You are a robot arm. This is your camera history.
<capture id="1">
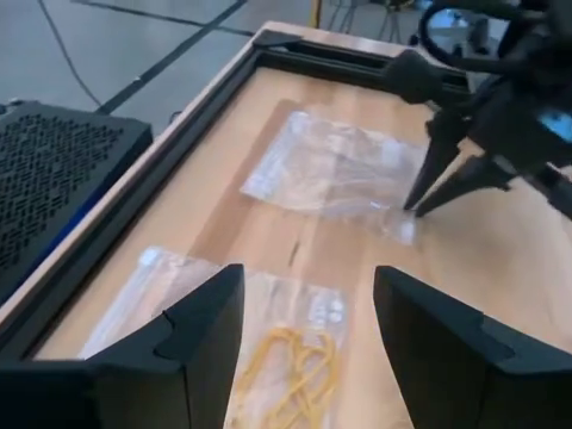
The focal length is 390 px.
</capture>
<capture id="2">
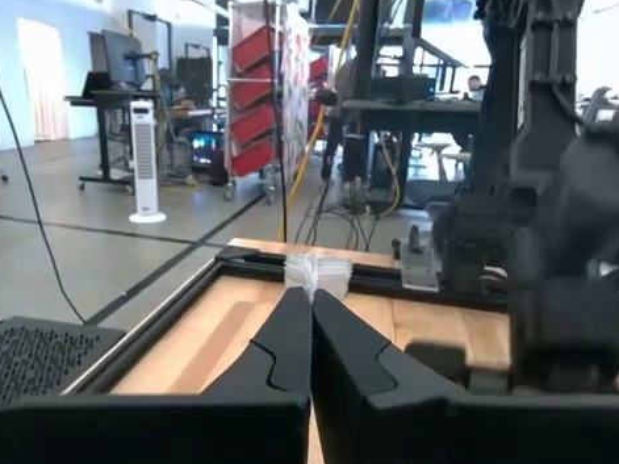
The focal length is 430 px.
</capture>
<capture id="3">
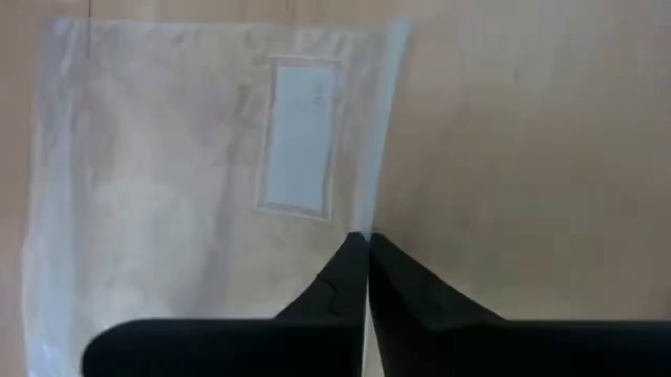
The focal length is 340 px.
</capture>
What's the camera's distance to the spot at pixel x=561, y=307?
About 93 mm
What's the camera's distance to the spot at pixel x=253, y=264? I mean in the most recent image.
About 122 mm
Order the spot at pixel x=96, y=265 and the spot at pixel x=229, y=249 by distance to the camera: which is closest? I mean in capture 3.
The spot at pixel x=229, y=249
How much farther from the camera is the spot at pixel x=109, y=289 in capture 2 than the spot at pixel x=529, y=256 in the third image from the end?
1832 mm
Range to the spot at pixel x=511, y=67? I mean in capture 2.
About 492 mm
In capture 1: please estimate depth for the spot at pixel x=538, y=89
About 268 mm
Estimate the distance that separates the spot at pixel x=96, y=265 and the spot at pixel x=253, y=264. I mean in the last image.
About 77 mm
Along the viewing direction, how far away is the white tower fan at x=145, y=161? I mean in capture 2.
About 3107 mm
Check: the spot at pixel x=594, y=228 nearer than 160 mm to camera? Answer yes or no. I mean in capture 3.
Yes
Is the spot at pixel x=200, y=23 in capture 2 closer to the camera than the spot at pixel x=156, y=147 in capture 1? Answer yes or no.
No
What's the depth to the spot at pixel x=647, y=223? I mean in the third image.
About 84 mm
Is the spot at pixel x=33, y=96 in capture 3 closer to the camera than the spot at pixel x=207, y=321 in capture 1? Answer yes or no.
No
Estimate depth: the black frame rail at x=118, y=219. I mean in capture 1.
About 295 mm
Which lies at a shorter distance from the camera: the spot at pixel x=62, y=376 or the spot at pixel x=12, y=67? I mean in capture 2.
The spot at pixel x=62, y=376
